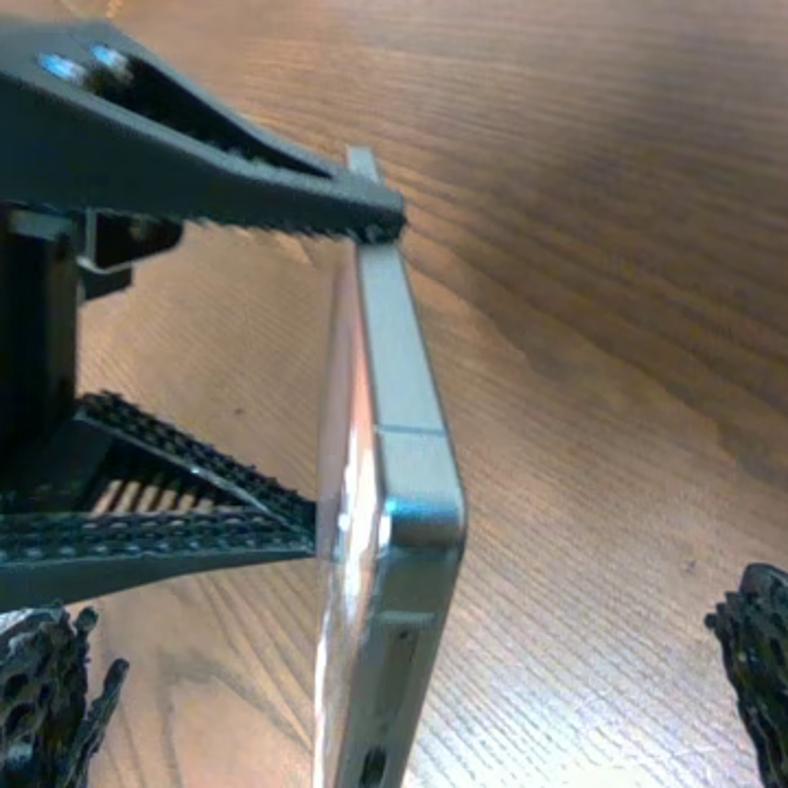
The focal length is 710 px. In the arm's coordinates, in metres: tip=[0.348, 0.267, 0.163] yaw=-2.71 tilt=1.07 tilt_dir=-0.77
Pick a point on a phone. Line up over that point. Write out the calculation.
Phone: at (392, 526)
Going straight down, the gripper lands at: (681, 737)
Gap right in the picture ≈ 0.023 m, ignoring height (the point only appears left of the landing spot because of the viewpoint)
Gap up in the picture ≈ 0.004 m
Picture right, in the arm's axes = (cos(yaw), sin(yaw)) = (cos(-2.71), sin(-2.71)) = (-0.908, -0.418)
Picture up, in the arm's axes = (-sin(yaw), cos(yaw)) = (0.418, -0.908)
Move = gap right * picture right + gap up * picture up = 0.023 * (-0.908, -0.418) + 0.004 * (0.418, -0.908) = (-0.019, -0.013) m
Goal = tip + move = (0.348, 0.267) + (-0.019, -0.013) = (0.329, 0.254) m
Length of the move = sqrt((-0.019)^2 + (-0.013)^2) = 0.023 m
Lined up already (within 0.02 m)? 0.023 >= 0.02, so no
